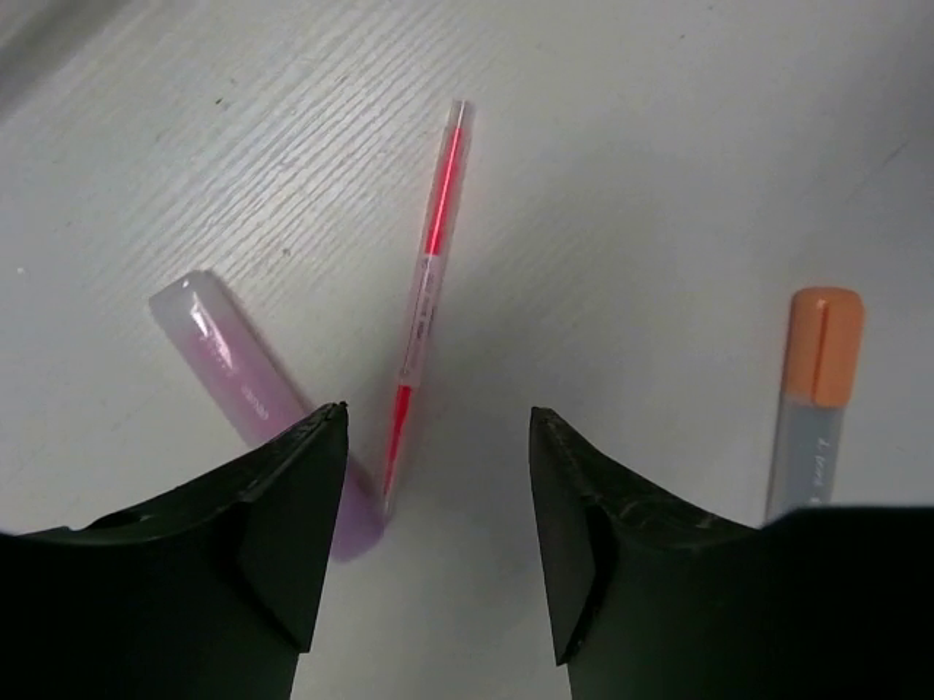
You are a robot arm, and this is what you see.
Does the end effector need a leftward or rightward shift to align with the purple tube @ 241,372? left
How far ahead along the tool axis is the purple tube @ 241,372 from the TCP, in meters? 0.037 meters
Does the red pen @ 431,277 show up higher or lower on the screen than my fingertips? higher
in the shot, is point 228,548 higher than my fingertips no
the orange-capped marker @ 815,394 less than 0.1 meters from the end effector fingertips no
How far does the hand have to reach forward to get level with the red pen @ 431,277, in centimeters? 7.3 centimeters
